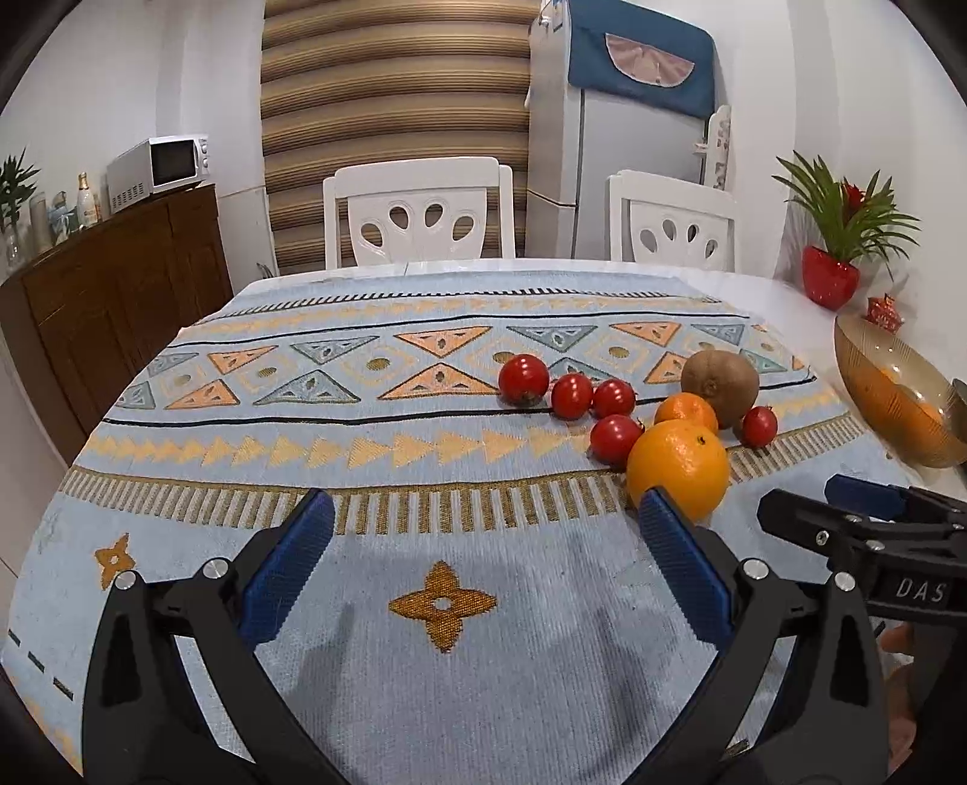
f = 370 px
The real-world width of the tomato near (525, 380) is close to 1.3 inches.
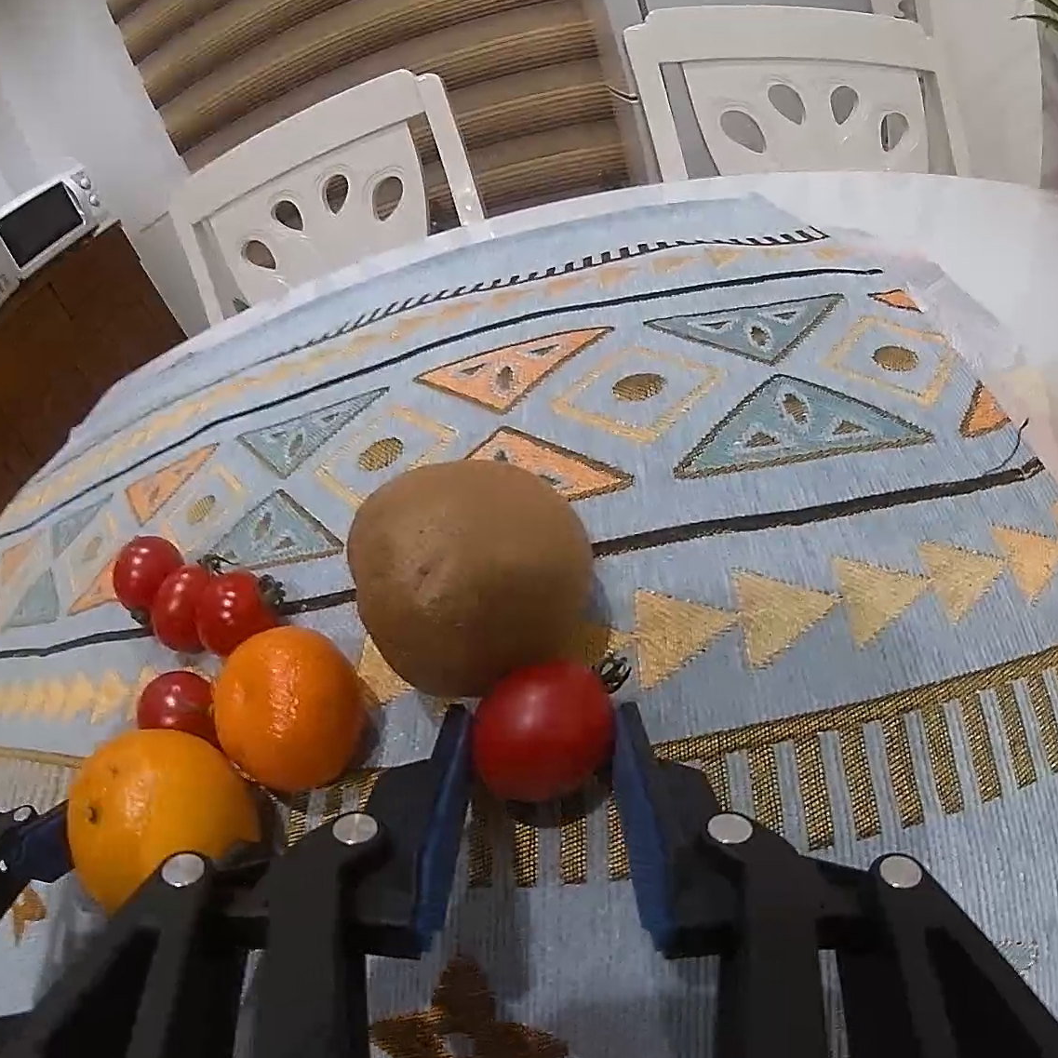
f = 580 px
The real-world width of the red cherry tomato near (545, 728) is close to 1.1 inches.
